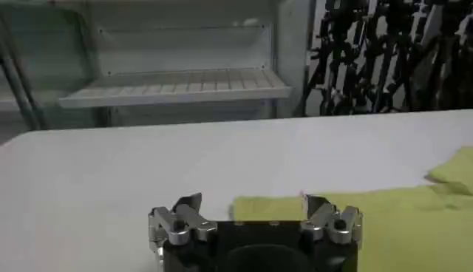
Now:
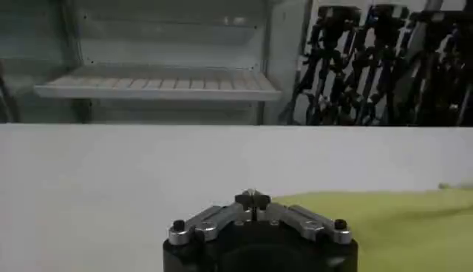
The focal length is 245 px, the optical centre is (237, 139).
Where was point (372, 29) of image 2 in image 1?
[383, 17]
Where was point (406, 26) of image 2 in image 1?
[421, 11]
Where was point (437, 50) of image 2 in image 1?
[456, 32]
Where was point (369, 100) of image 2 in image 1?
[385, 91]
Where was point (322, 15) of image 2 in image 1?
[329, 8]
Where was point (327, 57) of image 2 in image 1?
[337, 49]
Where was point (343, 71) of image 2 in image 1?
[355, 62]
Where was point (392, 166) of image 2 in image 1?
[405, 150]
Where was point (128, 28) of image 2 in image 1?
[140, 38]
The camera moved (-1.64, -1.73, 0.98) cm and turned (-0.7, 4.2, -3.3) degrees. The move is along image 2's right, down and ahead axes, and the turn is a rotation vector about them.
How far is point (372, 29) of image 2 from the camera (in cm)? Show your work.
Match in image 1: (383, 17)
Lens distortion: small
Corrected for the turn = (383, 17) rotated by (0.7, -4.2, 3.3) degrees = (367, 26)
Disparity in x = 367 − 372 = -5 px, too small to triangulate
Depth by eye ≈ 115.6 cm
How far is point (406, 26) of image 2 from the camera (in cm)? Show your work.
Match in image 1: (421, 11)
Lens distortion: small
Corrected for the turn = (421, 11) rotated by (0.7, -4.2, 3.3) degrees = (402, 24)
Disparity in x = 402 − 406 = -4 px, too small to triangulate
Depth by eye ≈ 128.6 cm
